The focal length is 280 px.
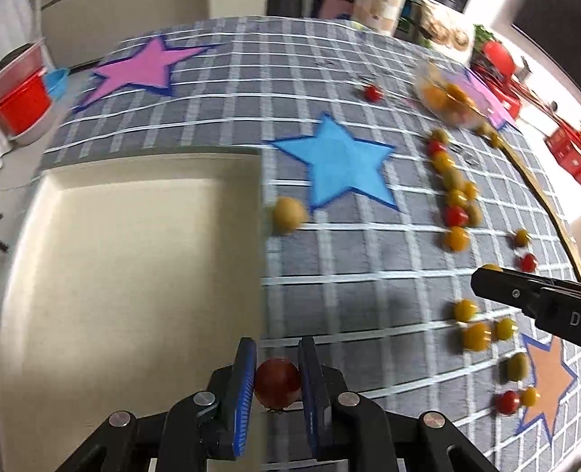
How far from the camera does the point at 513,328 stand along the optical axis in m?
0.18

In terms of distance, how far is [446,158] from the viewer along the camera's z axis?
257 mm

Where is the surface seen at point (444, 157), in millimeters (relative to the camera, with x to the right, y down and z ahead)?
(164, -89, 258)

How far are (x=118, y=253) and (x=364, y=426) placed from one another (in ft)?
0.66

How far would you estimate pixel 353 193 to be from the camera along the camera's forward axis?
23.7 cm

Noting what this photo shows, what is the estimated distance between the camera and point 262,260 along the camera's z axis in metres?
0.17

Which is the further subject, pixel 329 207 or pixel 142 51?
pixel 142 51

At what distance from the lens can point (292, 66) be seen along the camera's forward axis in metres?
0.33

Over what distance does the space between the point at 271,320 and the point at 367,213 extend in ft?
0.39

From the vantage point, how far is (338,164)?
0.25 meters

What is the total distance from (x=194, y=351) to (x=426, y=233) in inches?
8.35

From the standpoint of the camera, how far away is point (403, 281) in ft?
0.67

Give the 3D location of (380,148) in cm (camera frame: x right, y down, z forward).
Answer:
(9.3, -9.3, 27.1)

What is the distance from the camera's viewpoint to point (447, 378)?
0.564 feet

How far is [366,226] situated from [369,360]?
106 mm

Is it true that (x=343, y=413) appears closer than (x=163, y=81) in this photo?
Yes

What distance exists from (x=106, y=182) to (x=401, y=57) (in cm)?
50.8

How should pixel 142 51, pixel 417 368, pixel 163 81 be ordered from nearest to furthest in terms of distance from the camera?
pixel 417 368, pixel 163 81, pixel 142 51

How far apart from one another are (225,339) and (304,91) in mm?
281

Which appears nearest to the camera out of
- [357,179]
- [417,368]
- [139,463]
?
[139,463]

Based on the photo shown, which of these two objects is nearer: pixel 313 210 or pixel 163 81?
pixel 313 210

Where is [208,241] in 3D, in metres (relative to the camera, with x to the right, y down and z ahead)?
(-0.059, 0.003, 0.197)

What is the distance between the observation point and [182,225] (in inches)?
7.92
